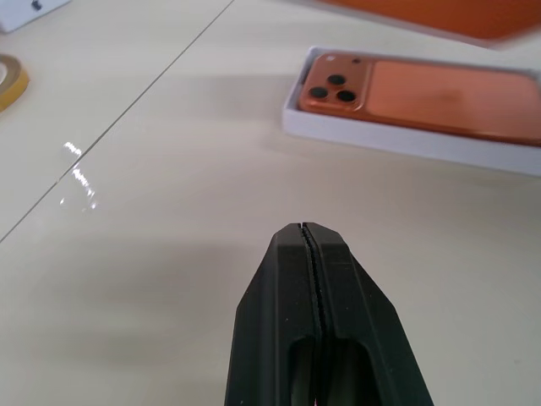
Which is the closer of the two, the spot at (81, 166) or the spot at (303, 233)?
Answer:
The spot at (303, 233)
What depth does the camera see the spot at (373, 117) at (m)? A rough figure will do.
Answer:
Approx. 0.21 m
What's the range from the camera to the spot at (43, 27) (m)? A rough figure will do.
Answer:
Approx. 0.39 m
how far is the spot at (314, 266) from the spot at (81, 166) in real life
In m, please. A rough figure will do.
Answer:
Approx. 0.22 m
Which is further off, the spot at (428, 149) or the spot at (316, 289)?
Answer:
The spot at (428, 149)
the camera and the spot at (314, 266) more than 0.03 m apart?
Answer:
Yes
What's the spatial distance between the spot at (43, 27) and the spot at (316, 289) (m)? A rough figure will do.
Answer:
Approx. 0.49 m
